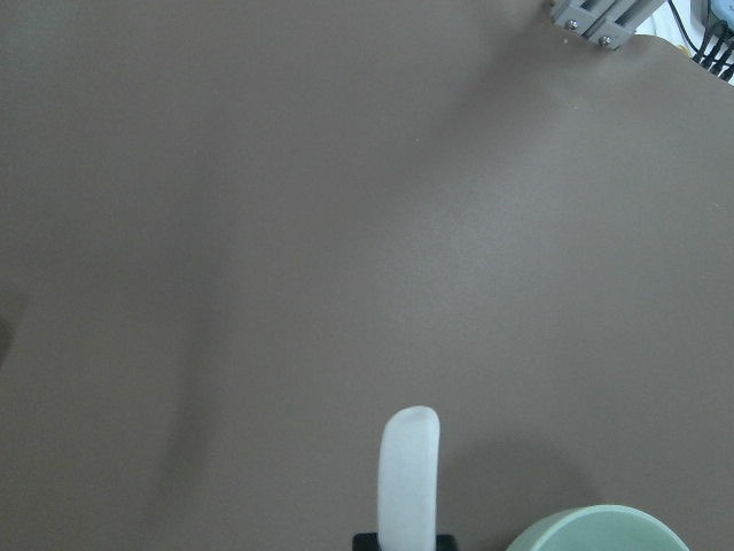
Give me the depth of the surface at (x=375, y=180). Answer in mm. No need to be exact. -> 350 mm
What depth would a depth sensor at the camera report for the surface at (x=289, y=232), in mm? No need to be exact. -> 323 mm
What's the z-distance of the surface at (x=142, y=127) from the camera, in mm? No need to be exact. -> 313 mm
